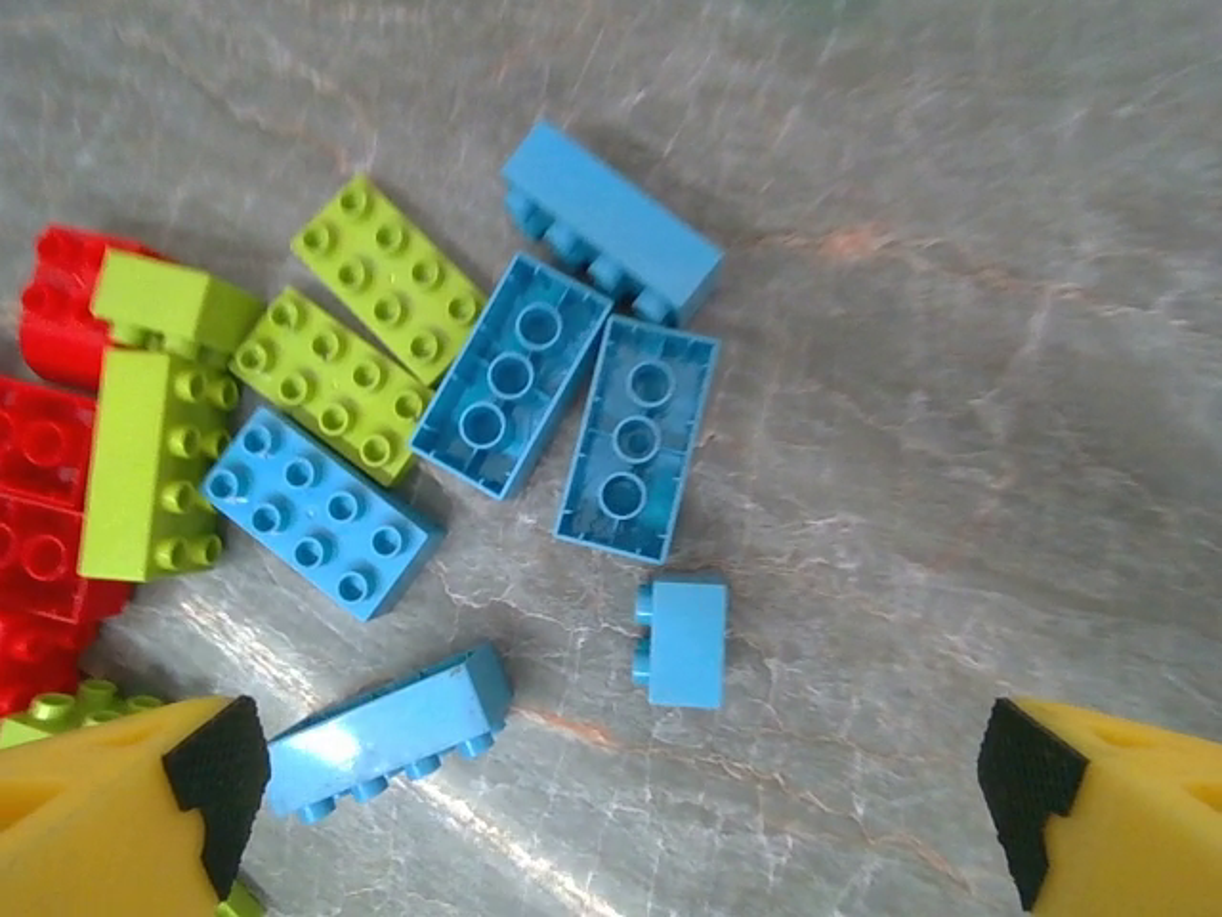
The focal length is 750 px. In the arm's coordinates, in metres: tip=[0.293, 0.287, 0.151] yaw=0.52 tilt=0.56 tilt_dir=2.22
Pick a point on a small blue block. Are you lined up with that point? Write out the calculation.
Small blue block: at (485, 428)
Going straight down, the gripper lands at: (650, 625)
Error right in the picture ~ -0.048 m
Error up in the picture ~ 0.054 m
Picture right, in the arm's axes = (cos(yaw), sin(yaw)) = (cos(0.52), sin(0.52)) = (0.868, 0.497)
Picture up, in the arm's axes = (-sin(yaw), cos(yaw)) = (-0.497, 0.868)
Move = error right * picture right + error up * picture up = -0.048 * (0.868, 0.497) + 0.054 * (-0.497, 0.868) = (-0.069, 0.023) m
Goal = tip + move = (0.293, 0.287) + (-0.069, 0.023) = (0.224, 0.310) m
Distance to move = sqrt((-0.069)**2 + 0.023**2) = 0.073 m
Lined up (within 0.02 m)? 0.073 >= 0.02, so no
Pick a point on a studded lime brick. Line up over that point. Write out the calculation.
Studded lime brick: at (375, 258)
Going straight down, the gripper lands at: (650, 625)
Error right in the picture ~ -0.085 m
Error up in the picture ~ 0.107 m
Picture right, in the arm's axes = (cos(yaw), sin(yaw)) = (cos(0.52), sin(0.52)) = (0.868, 0.497)
Picture up, in the arm's axes = (-sin(yaw), cos(yaw)) = (-0.497, 0.868)
Move = error right * picture right + error up * picture up = -0.085 * (0.868, 0.497) + 0.107 * (-0.497, 0.868) = (-0.127, 0.051) m
Goal = tip + move = (0.293, 0.287) + (-0.127, 0.051) = (0.166, 0.338) m
Distance to move = sqrt((-0.127)**2 + 0.051**2) = 0.137 m
Lined up already (within 0.02 m)? 0.137 >= 0.02, so no
